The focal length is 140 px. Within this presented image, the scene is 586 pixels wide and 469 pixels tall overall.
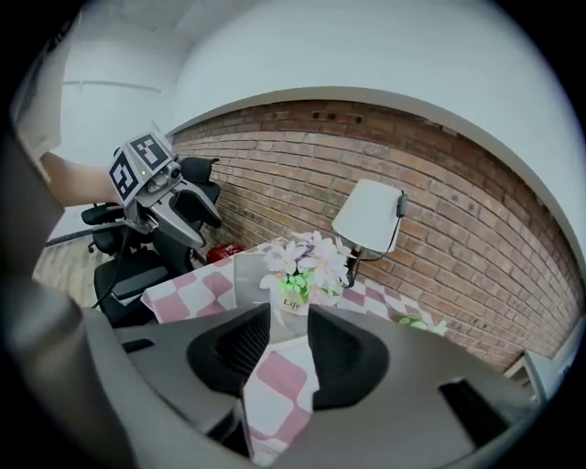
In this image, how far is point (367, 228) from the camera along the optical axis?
32.4 cm

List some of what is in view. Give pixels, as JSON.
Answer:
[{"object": "small cream pot", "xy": [291, 301]}]

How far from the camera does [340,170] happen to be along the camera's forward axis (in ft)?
1.653

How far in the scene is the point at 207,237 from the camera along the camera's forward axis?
1147 millimetres

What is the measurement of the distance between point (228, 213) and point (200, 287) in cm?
69.6

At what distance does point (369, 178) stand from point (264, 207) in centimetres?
52.5

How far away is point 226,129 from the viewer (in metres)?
0.771

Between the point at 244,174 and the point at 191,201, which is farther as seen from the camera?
the point at 244,174

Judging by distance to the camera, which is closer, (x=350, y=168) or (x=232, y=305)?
(x=232, y=305)

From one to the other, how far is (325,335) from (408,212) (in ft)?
1.736

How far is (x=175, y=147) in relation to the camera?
133.0 cm

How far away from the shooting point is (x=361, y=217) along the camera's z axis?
336mm

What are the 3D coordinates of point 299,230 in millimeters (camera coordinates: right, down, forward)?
(32, -16, 651)

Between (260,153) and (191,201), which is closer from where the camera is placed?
(191,201)

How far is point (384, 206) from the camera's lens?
30.5 centimetres

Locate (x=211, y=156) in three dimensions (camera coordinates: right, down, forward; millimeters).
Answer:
(-632, -605, 903)

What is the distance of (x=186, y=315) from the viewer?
226 millimetres

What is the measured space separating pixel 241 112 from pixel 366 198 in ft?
3.041
